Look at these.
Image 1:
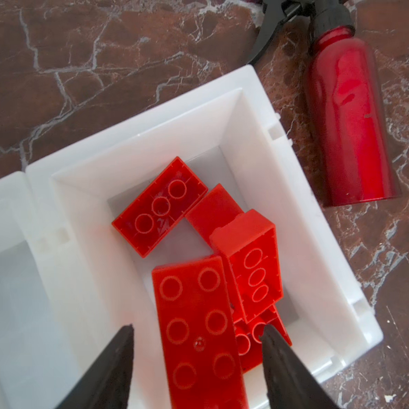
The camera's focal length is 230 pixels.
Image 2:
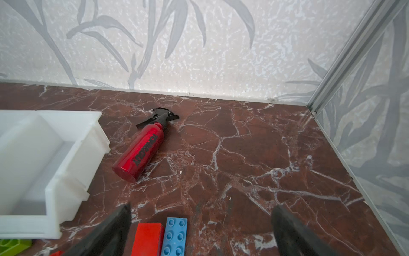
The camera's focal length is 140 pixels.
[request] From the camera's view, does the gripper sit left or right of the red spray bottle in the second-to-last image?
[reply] left
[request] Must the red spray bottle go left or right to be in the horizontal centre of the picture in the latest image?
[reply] right
